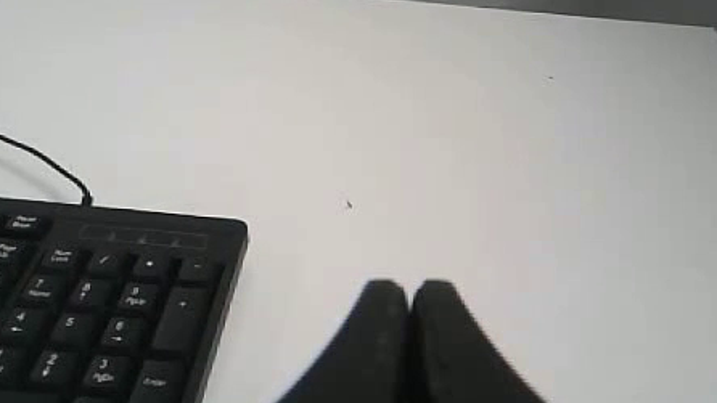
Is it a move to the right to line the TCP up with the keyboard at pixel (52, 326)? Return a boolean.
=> false
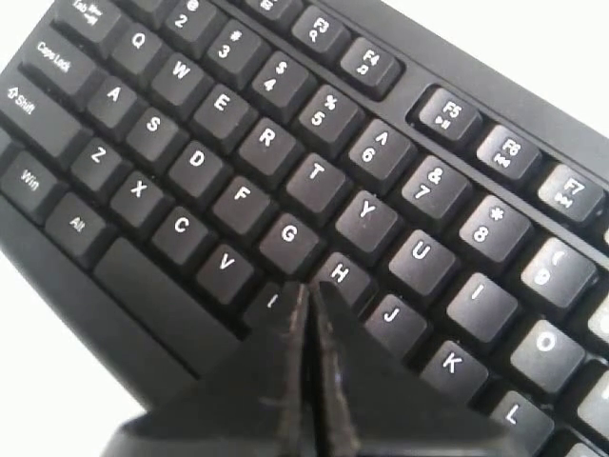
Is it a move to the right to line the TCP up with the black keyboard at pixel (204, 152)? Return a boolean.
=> false
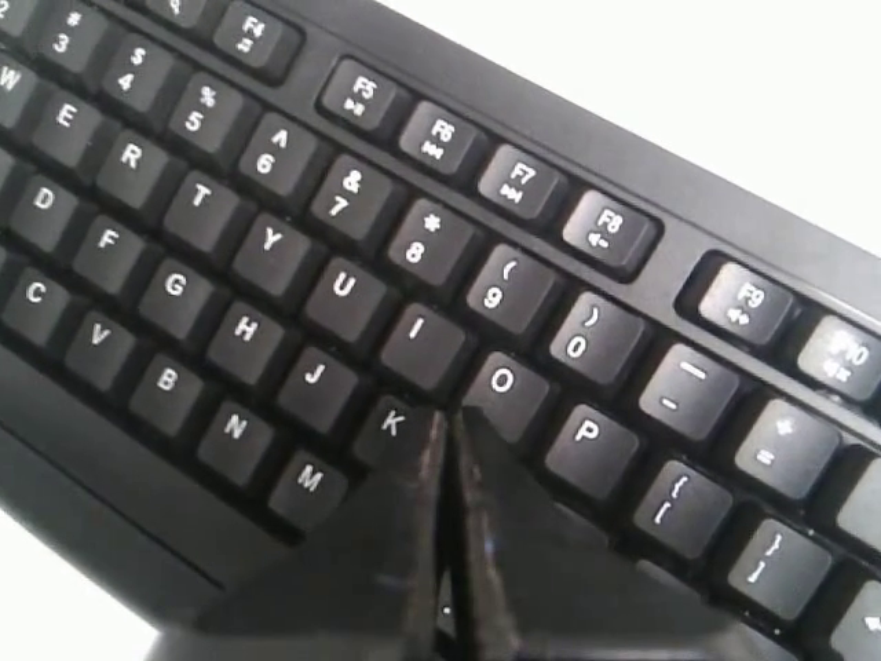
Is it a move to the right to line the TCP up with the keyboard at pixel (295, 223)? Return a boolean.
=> false
